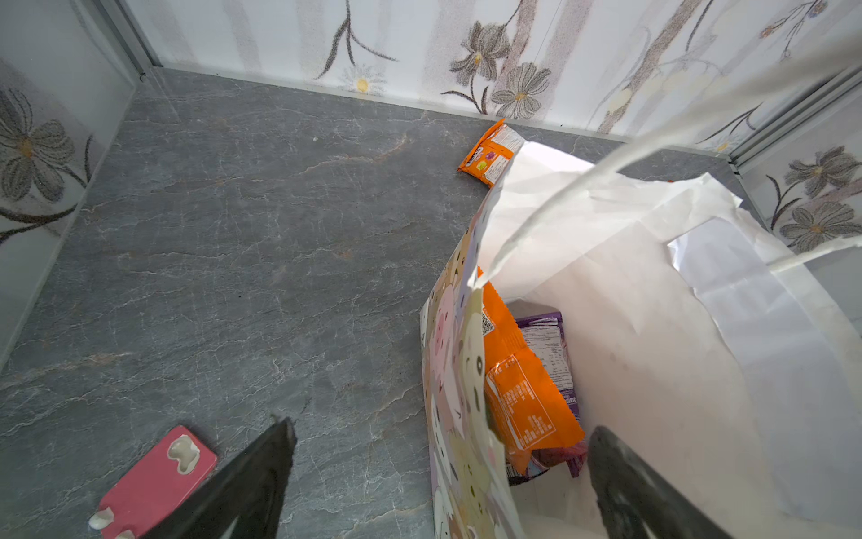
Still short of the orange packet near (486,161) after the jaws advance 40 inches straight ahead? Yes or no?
no

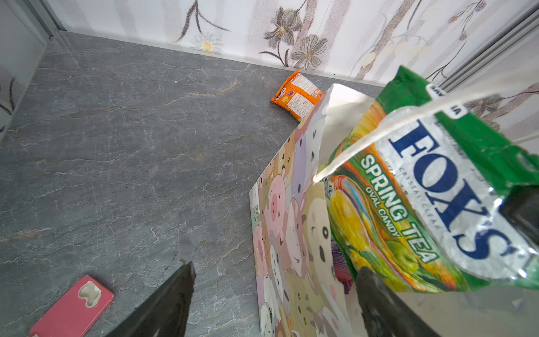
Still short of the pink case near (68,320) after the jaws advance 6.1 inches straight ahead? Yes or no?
no

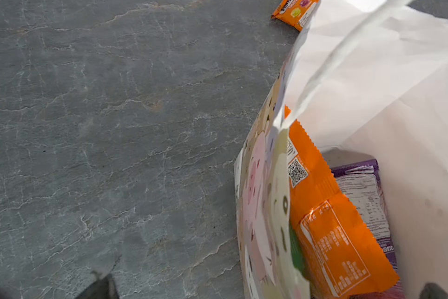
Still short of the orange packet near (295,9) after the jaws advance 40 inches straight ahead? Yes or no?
no

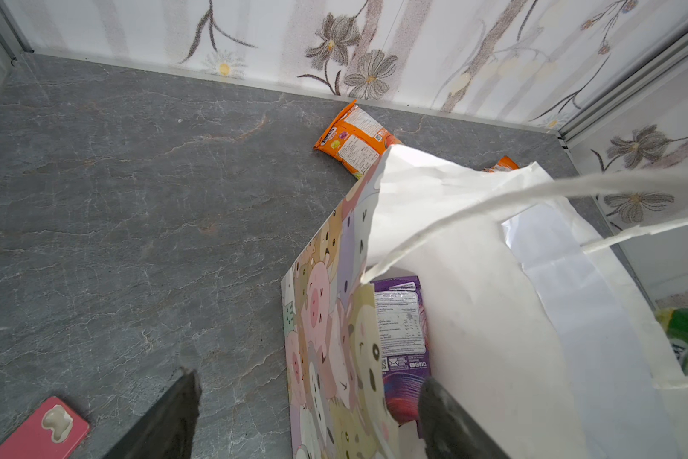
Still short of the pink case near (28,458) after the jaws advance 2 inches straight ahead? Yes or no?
yes

